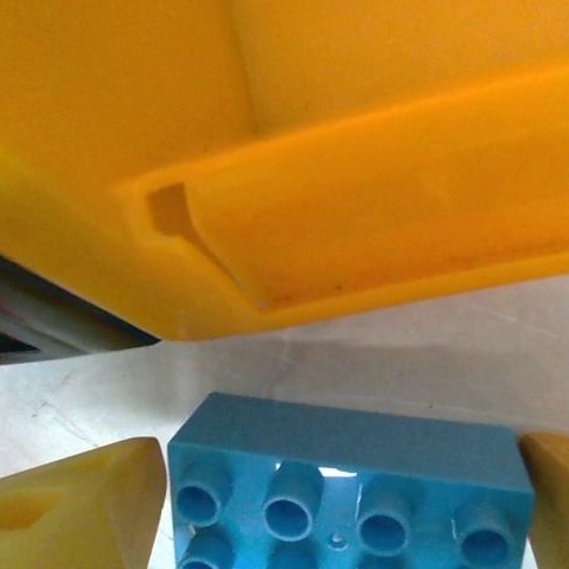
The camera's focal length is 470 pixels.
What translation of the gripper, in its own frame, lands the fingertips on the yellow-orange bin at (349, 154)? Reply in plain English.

To get to the yellow-orange bin at (349, 154): 0 centimetres to the right, 7 centimetres up and 3 centimetres back.

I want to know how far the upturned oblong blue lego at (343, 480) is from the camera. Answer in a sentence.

I'd say 8 centimetres.

